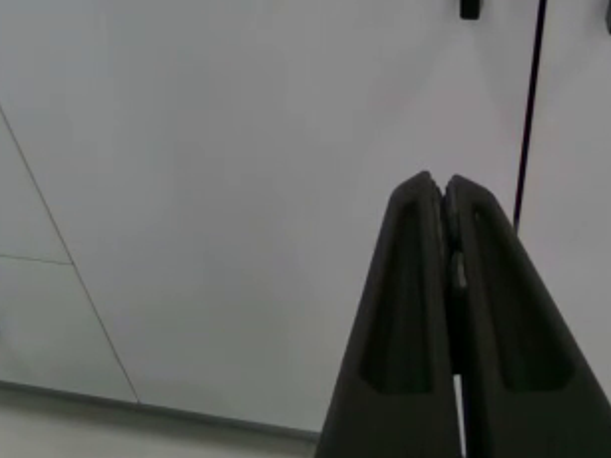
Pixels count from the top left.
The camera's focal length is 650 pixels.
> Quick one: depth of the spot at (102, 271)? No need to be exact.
61 cm.
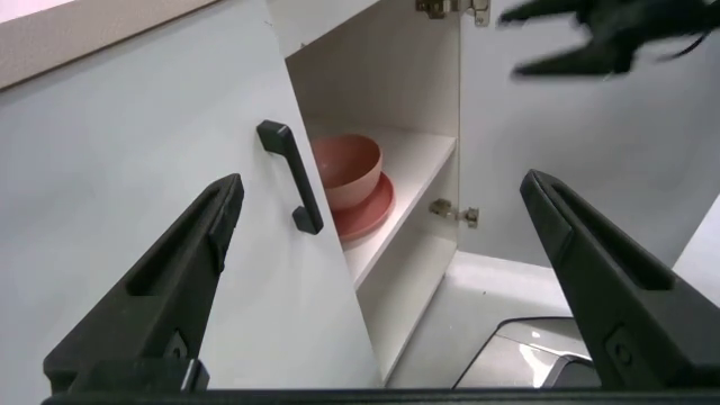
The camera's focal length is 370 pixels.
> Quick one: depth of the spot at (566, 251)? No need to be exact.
10 cm.
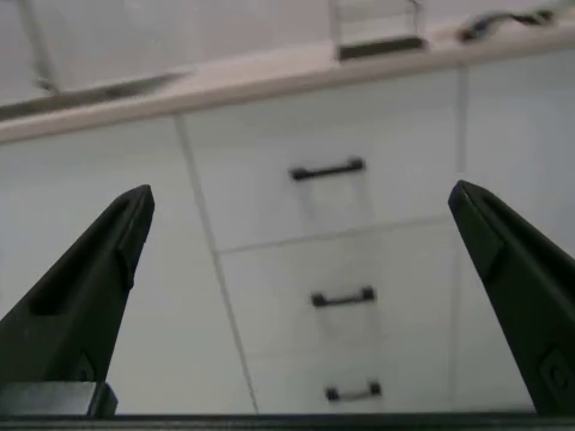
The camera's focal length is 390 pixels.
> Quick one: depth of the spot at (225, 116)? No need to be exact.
51 cm.
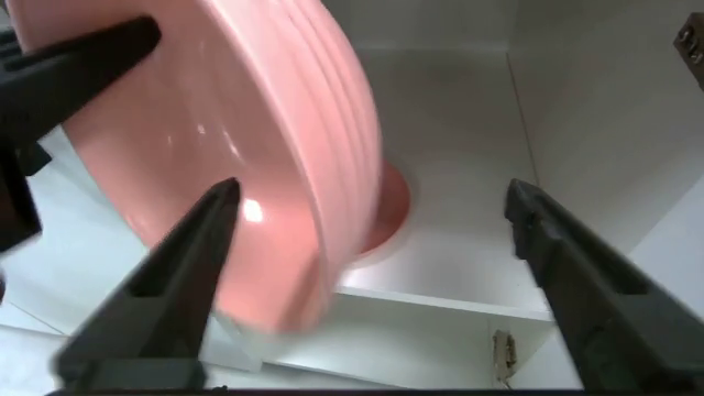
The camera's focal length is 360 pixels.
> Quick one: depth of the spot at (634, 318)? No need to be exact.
7 cm.
